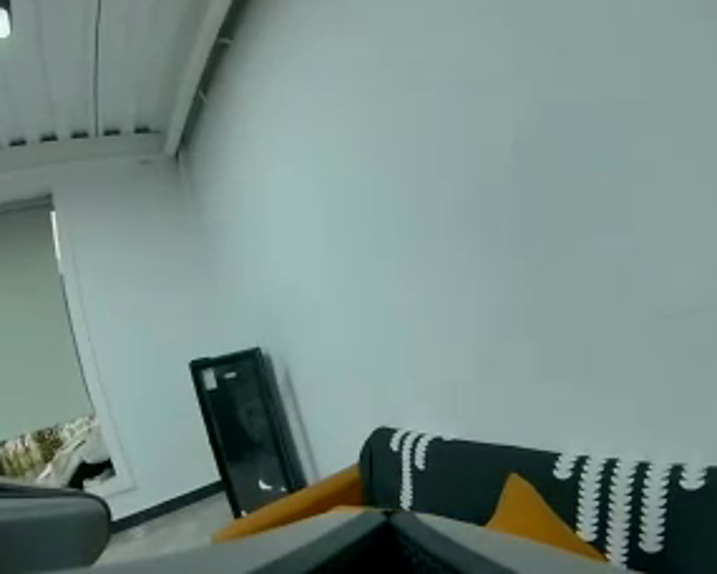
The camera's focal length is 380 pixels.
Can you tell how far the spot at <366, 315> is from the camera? 1.27 metres
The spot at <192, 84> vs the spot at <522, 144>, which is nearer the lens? the spot at <522, 144>
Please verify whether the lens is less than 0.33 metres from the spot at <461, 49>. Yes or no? no
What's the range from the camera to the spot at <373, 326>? 1.25 metres
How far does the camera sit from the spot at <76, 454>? 2.27 metres
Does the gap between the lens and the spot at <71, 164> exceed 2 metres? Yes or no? yes
